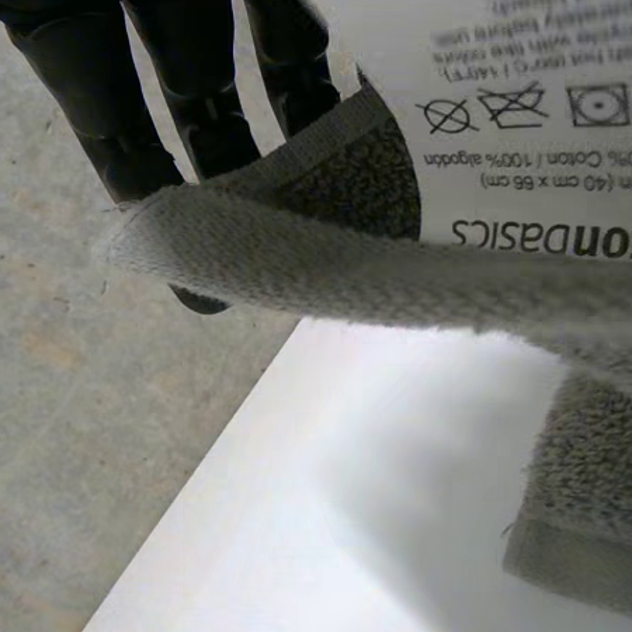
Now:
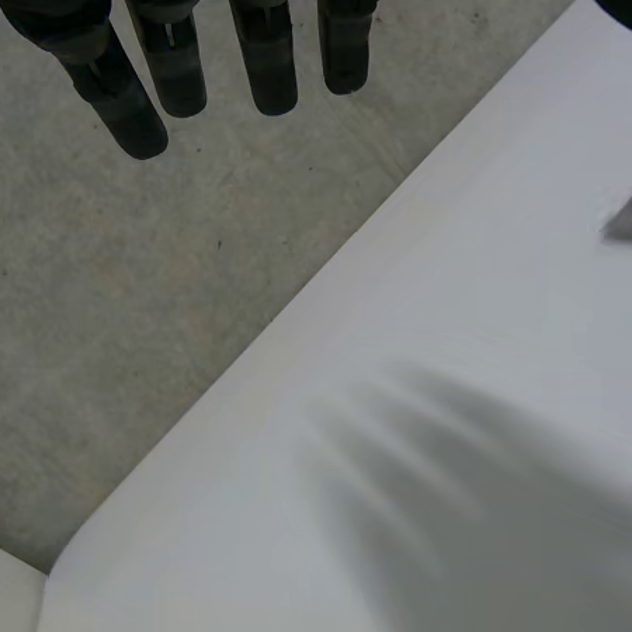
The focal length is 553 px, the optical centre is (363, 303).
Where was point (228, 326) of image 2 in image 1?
[211, 385]
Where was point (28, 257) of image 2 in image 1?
out of view
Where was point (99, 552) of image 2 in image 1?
out of view
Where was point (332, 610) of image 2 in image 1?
out of view
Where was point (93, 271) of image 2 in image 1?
[31, 340]
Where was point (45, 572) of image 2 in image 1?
out of view
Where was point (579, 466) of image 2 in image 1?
out of view
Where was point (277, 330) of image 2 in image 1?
[271, 381]
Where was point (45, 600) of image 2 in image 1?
out of view
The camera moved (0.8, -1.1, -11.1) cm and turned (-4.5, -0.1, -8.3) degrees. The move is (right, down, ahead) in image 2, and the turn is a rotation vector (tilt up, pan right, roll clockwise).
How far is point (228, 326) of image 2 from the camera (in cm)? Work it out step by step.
Same point in image 1: (211, 385)
Lens distortion: small
Without the rotation = (211, 385) rotated by (4.5, 0.1, 8.3) degrees = (206, 319)
Parallax in x = 206 − 228 = -22 px
Pixels from centre = 206 − 363 = -157 px
Depth = (focal length × move right − pixels from centre × move ahead) ÷ parallax = (553 × 0.8 − (-157) × (-11.1)) ÷ (-22) = (442.4 − 1742.7) ÷ (-22) = -1300.3 ÷ (-22) = 59.1 cm
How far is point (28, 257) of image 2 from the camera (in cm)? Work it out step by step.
Same point in image 1: out of view, so can't triangulate
Estimated depth ≈ 51.0 cm
